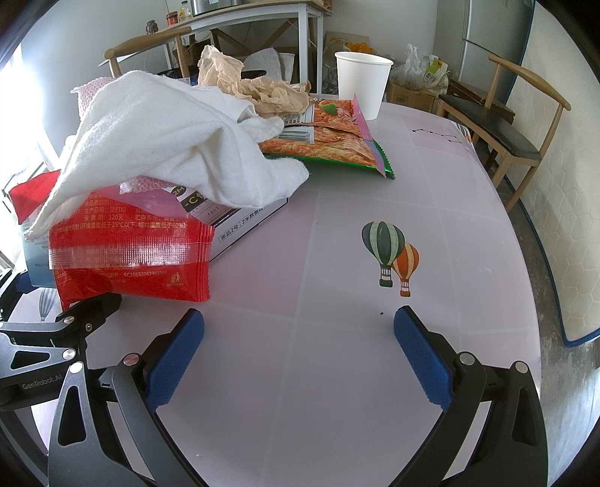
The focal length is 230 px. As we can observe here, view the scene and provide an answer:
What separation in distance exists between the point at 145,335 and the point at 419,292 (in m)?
0.166

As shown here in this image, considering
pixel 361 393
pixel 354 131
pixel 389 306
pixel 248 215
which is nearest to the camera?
pixel 361 393

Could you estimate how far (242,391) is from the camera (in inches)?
3.70

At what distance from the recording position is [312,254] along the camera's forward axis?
140 mm

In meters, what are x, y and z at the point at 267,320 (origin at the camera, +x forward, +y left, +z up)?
(0.116, 0.016, -0.038)

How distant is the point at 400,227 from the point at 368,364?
9.6cm

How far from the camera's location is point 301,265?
135 mm

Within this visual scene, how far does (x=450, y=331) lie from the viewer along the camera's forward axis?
0.107 m

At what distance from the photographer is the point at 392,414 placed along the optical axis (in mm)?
83

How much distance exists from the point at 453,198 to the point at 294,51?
1628 mm

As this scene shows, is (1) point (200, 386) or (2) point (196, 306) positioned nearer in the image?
(1) point (200, 386)

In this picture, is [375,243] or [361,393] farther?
[375,243]

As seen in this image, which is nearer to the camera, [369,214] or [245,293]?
[245,293]

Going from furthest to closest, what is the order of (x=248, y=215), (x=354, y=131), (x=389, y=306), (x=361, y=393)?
(x=354, y=131) → (x=248, y=215) → (x=389, y=306) → (x=361, y=393)

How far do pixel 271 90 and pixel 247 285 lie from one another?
0.180m

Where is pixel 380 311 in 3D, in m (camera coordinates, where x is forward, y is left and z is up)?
(0.117, -0.045, -0.035)

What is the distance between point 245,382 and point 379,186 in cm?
16.8

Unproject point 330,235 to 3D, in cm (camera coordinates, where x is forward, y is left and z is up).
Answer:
(14.7, -2.1, 0.8)

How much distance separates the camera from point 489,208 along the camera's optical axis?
0.545ft

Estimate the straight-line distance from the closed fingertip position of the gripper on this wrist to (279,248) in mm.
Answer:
41

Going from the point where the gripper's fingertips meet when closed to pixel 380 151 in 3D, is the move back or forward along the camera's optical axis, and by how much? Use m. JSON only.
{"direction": "forward", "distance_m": 0.062}

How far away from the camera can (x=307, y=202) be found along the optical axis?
0.540 feet

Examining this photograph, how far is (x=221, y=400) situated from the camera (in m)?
0.090

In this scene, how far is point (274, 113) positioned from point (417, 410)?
24.7cm

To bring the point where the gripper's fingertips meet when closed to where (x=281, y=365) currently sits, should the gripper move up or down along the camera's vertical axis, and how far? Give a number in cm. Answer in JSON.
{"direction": "down", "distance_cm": 2.2}

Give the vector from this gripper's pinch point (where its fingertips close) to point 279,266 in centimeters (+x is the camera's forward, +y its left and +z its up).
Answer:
(0.6, 1.2, 2.5)

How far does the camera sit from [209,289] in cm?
12.7
